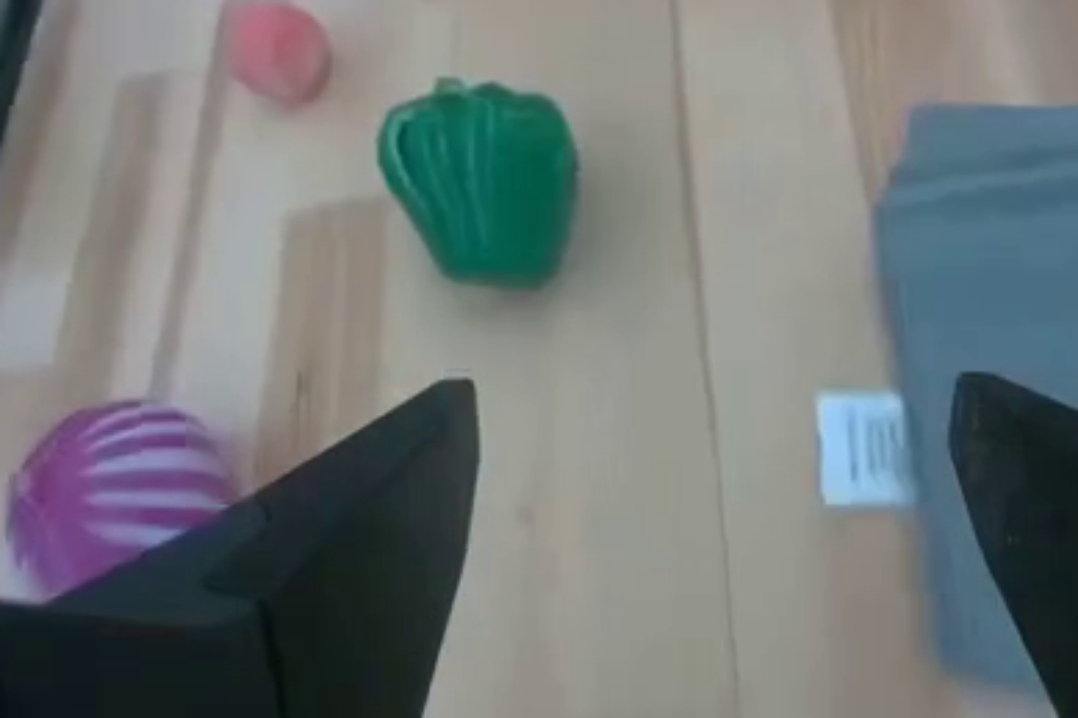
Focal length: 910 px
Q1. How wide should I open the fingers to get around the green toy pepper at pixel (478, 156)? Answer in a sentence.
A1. In reality, the green toy pepper at pixel (478, 156) is 0.050 metres wide.

